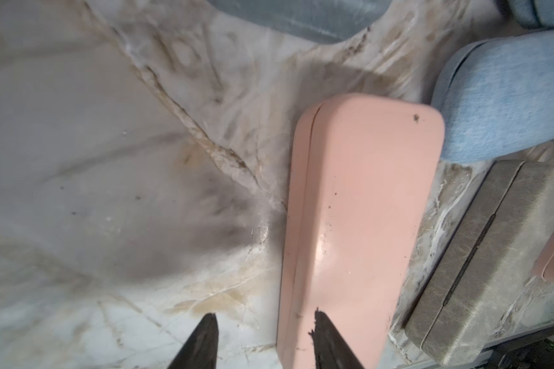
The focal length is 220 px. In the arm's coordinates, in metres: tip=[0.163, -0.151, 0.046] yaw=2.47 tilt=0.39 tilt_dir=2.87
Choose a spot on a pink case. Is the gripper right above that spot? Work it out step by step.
Pink case: at (368, 141)
Where the gripper would land: (246, 273)
Error right in the picture ≈ 0.046 m
Error up in the picture ≈ 0.071 m
Picture right, in the arm's axes = (cos(yaw), sin(yaw)) = (cos(2.47), sin(2.47)) = (-0.783, 0.622)
Picture up, in the arm's axes = (-sin(yaw), cos(yaw)) = (-0.622, -0.783)
Move = error right × picture right + error up × picture up = 0.046 × (-0.783, 0.622) + 0.071 × (-0.622, -0.783) = (-0.080, -0.027) m
New position = tip + move = (0.163, -0.151) + (-0.080, -0.027) = (0.083, -0.178) m
Distance to move = √((-0.080)² + (-0.027)²) = 0.084 m
Lined up (within 0.02 m)? 0.084 ≥ 0.02, so no
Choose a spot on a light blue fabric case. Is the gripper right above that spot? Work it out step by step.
Light blue fabric case: at (505, 99)
Where the gripper would land: (246, 273)
Error right in the picture ≈ 0.126 m
Error up in the picture ≈ 0.087 m
Picture right, in the arm's axes = (cos(yaw), sin(yaw)) = (cos(2.47), sin(2.47)) = (-0.783, 0.622)
Picture up, in the arm's axes = (-sin(yaw), cos(yaw)) = (-0.622, -0.783)
Move = error right × picture right + error up × picture up = 0.126 × (-0.783, 0.622) + 0.087 × (-0.622, -0.783) = (-0.153, 0.010) m
New position = tip + move = (0.163, -0.151) + (-0.153, 0.010) = (0.010, -0.141) m
Distance to move = √((-0.153)² + 0.010²) = 0.153 m
Lined up (within 0.02 m)? 0.153 ≥ 0.02, so no
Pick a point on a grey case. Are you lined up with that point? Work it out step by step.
Grey case: at (518, 207)
Where the gripper would land: (246, 273)
Error right in the picture ≈ 0.193 m
Error up in the picture ≈ 0.023 m
Picture right, in the arm's axes = (cos(yaw), sin(yaw)) = (cos(2.47), sin(2.47)) = (-0.783, 0.622)
Picture up, in the arm's axes = (-sin(yaw), cos(yaw)) = (-0.622, -0.783)
Move = error right × picture right + error up × picture up = 0.193 × (-0.783, 0.622) + 0.023 × (-0.622, -0.783) = (-0.165, 0.102) m
New position = tip + move = (0.163, -0.151) + (-0.165, 0.102) = (-0.002, -0.049) m
Distance to move = √((-0.165)² + 0.102²) = 0.194 m
Lined up (within 0.02 m)? 0.194 ≥ 0.02, so no
